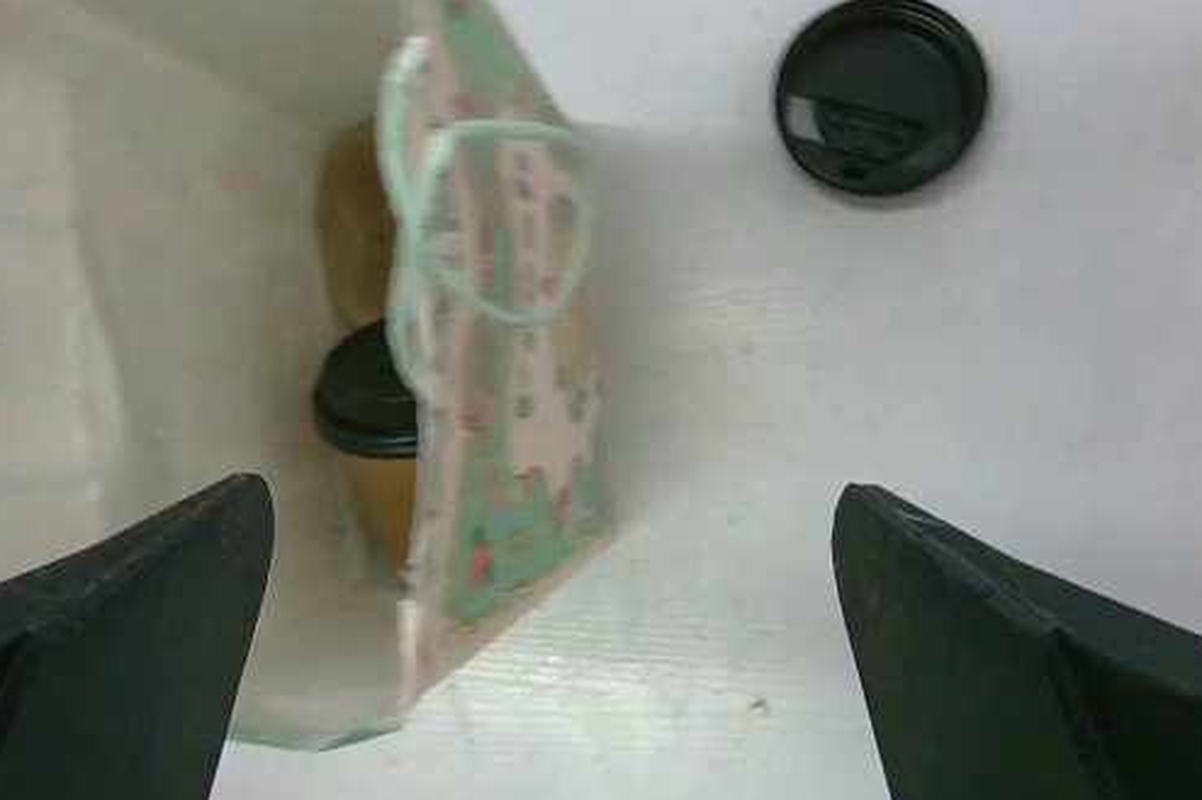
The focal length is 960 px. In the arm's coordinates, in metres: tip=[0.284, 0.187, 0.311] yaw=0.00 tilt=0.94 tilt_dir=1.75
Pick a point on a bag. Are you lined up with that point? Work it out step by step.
Bag: at (200, 1)
Spot straight below the gripper: (711, 456)
Error right in the picture ≈ -0.144 m
Error up in the picture ≈ 0.145 m
Picture right, in the arm's axes = (cos(yaw), sin(yaw)) = (cos(0.00), sin(0.00)) = (1.000, 0.000)
Picture up, in the arm's axes = (-sin(yaw), cos(yaw)) = (0.000, 1.000)
Move = error right * picture right + error up * picture up = -0.144 * (1.000, 0.000) + 0.145 * (0.000, 1.000) = (-0.144, 0.145) m
Target = tip + move = (0.284, 0.187) + (-0.144, 0.145) = (0.140, 0.332) m
Distance to move = sqrt((-0.144)^2 + 0.145^2) = 0.204 m
Lined up (within 0.02 m)? 0.204 >= 0.02, so no
